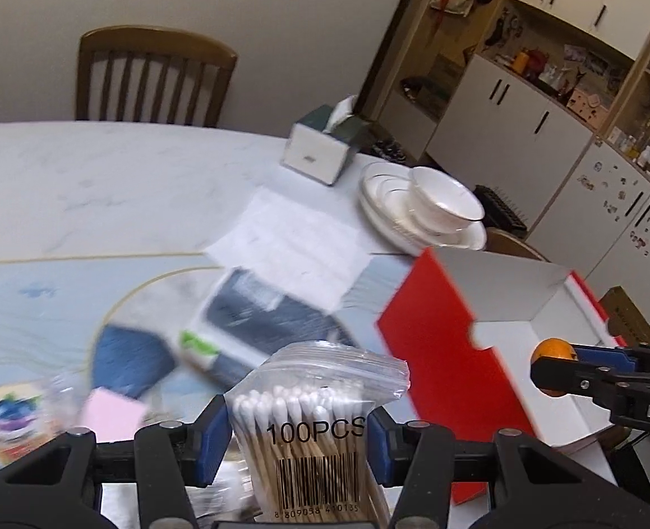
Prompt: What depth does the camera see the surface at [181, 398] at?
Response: 29.3 cm

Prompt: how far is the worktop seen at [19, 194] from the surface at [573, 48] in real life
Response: 280.6 cm

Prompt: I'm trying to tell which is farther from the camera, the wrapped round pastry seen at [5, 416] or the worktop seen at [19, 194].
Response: The worktop

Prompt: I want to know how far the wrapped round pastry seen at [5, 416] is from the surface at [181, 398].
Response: 13.7 cm

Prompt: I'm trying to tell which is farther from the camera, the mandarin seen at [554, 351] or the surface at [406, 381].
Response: The mandarin seen at [554, 351]

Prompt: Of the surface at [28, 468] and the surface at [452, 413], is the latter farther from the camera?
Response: Yep

